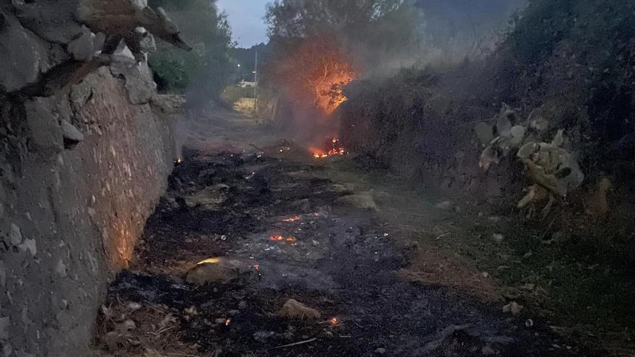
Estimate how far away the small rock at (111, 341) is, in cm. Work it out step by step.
Opposite edges: (111, 331), (111, 350)
True size: about 14.1 cm
Size in pixels = 350 - 331 = 19 px
Focal length: about 450 px
Distance from the camera = focal length * true size / size in pixels = 450 * 14.1 / 19 = 333.9 cm
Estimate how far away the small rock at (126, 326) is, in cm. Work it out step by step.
Opposite edges: (116, 330), (134, 321)
True size: about 15.2 cm
Size in pixels = sqrt((134 - 116)^2 + (330 - 321)^2) = 20 px
Distance from the camera = focal length * true size / size in pixels = 450 * 15.2 / 20 = 342.0 cm
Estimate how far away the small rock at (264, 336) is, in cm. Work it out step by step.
Opposite edges: (252, 335), (275, 336)
True size: about 18.6 cm
Size in pixels = sqrt((275 - 252)^2 + (336 - 335)^2) = 23 px
Distance from the camera = focal length * true size / size in pixels = 450 * 18.6 / 23 = 363.9 cm
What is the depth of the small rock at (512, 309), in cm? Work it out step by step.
Opposite edges: (503, 305), (521, 310)
True size: about 16.9 cm
Size in pixels = sqrt((521 - 503)^2 + (310 - 305)^2) = 19 px
Distance from the camera = focal length * true size / size in pixels = 450 * 16.9 / 19 = 400.3 cm
